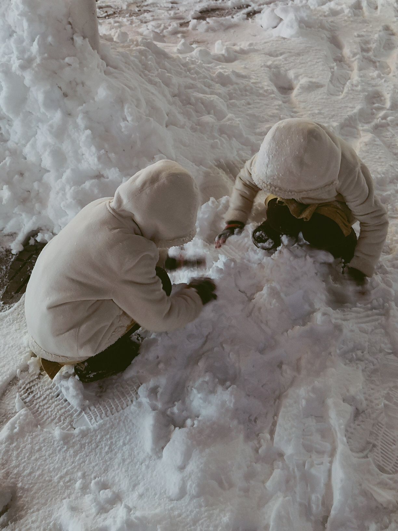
[request] Determine whether the crouching child at (114, 275) is located at a distance greater than 300 cm from the camera. (Y/N)
[reply] N
[request] Estimate the depth separation of the point at (79, 2) relative to the point at (204, 373). Answer in cm.
[reply] 37
[request] Depth to the point at (114, 410), please. Answer in cm.
[reply] 170
[request] please estimate depth for the point at (379, 435)
Answer in cm.
[reply] 158
